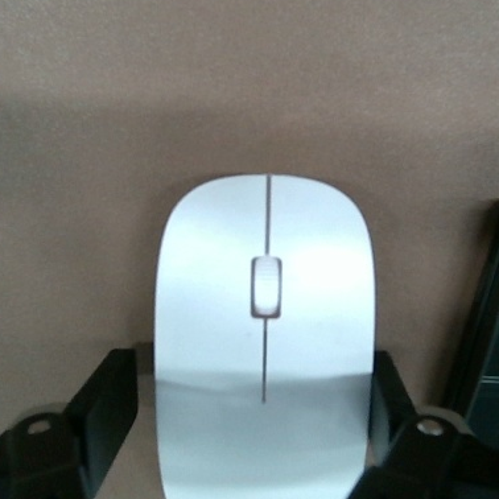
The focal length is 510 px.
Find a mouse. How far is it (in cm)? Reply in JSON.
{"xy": [264, 304], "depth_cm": 12.7}
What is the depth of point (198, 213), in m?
0.124
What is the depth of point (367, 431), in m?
0.135
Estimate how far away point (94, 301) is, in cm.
14.8
